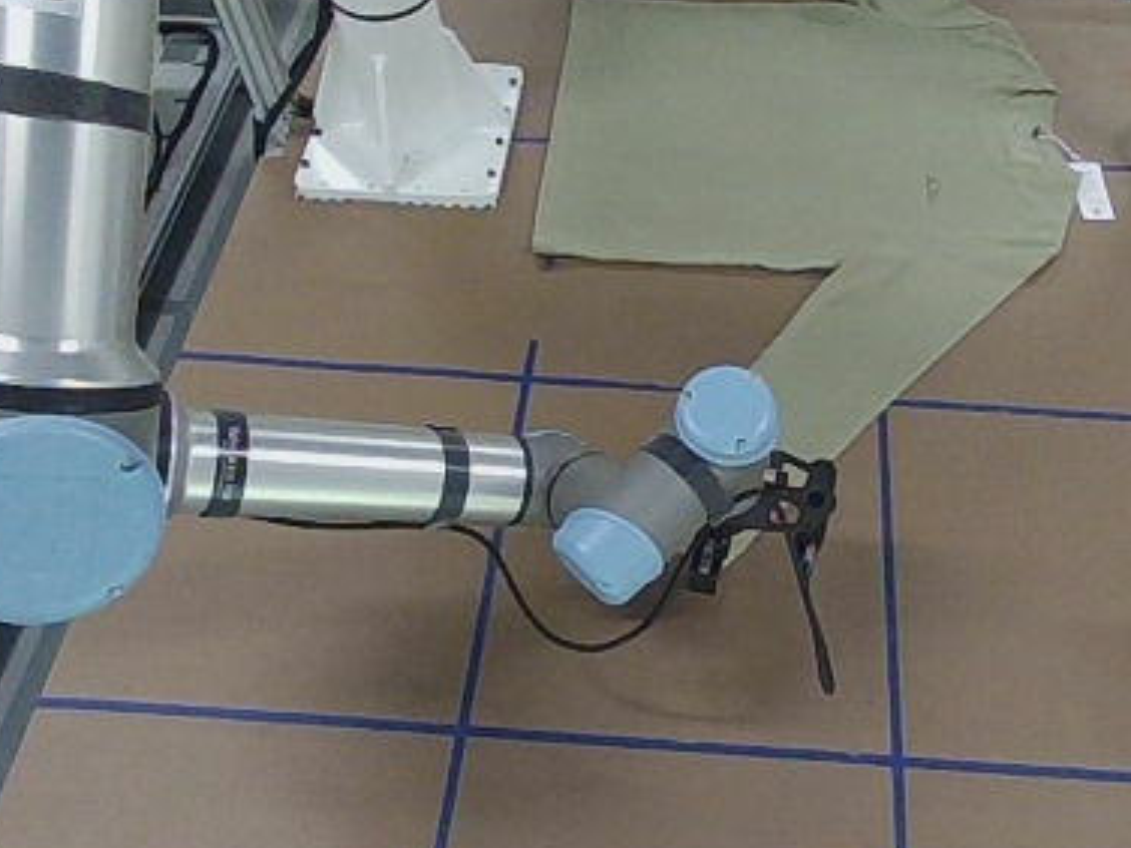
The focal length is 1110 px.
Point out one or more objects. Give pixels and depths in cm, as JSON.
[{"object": "white paper price tag", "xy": [1093, 196], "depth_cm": 142.2}]
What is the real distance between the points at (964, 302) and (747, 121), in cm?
40.4
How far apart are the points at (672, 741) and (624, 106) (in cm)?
87.7
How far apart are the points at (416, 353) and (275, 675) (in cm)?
39.5
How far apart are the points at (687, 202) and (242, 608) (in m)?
0.714
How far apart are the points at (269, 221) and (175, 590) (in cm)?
50.9
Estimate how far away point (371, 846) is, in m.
0.962
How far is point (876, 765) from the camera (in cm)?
100.2
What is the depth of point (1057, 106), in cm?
151.8
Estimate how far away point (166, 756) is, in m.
1.007
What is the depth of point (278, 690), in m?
1.041
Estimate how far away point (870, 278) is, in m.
1.337
